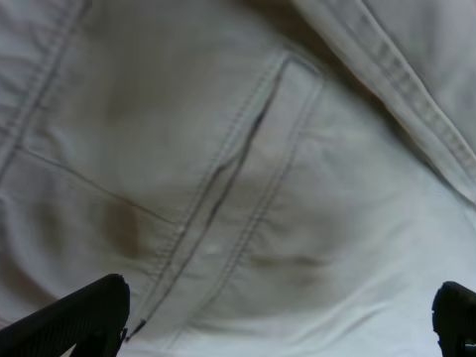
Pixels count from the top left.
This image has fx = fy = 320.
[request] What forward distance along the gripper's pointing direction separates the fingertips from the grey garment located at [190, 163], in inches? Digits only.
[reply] 2.8
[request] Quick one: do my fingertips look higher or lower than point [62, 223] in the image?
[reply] lower
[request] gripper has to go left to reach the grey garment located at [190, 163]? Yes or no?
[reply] yes
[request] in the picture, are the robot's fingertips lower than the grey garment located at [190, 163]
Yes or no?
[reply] yes
